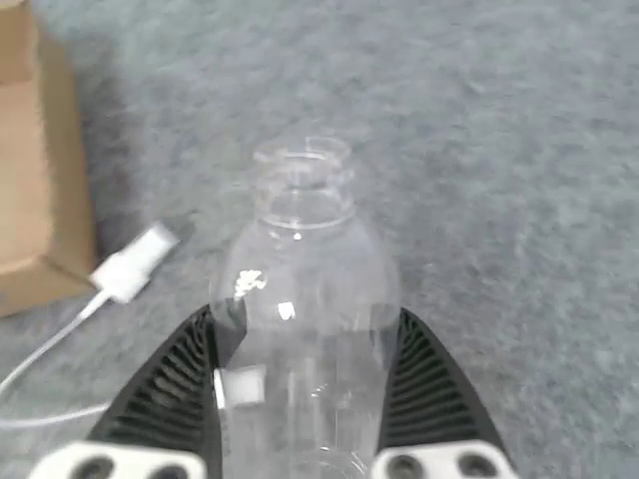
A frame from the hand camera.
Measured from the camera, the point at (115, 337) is 24.5 cm away.
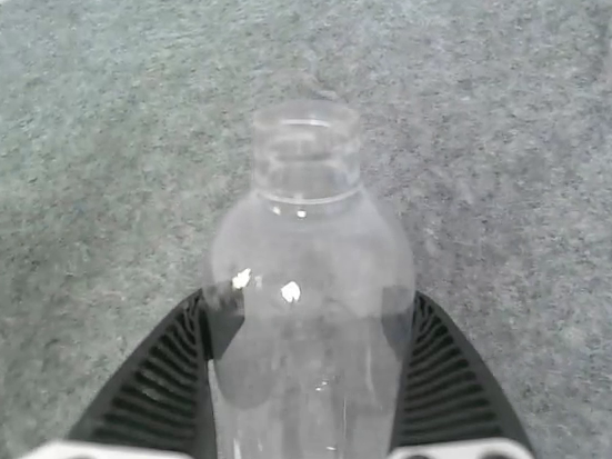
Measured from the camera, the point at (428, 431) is 8.9 cm away.
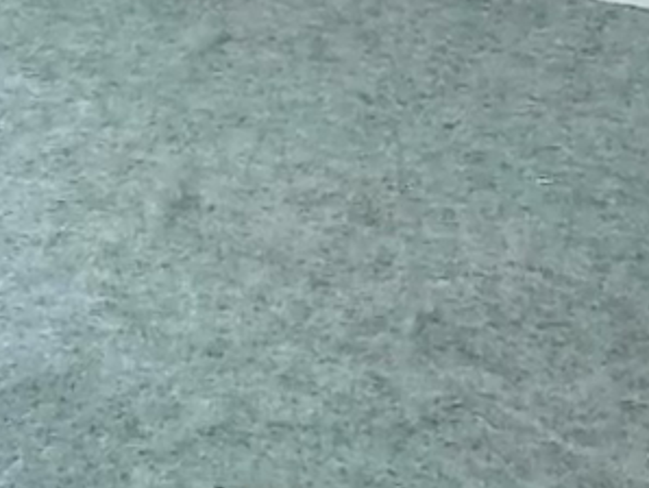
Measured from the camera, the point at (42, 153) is 41.1 cm away.
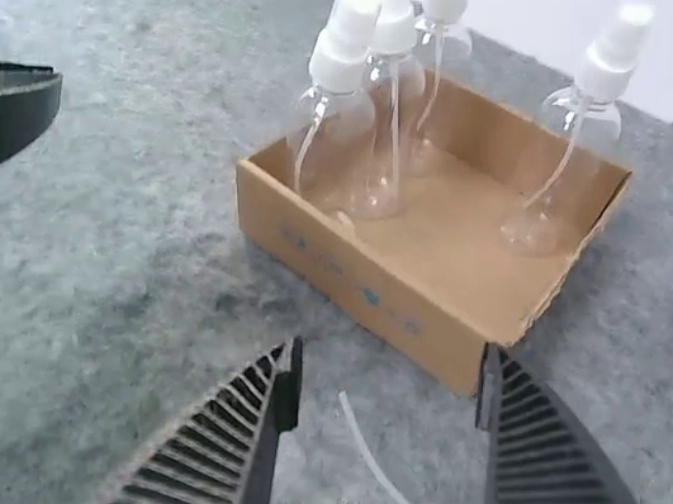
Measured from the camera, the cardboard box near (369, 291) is 30.3 cm away.
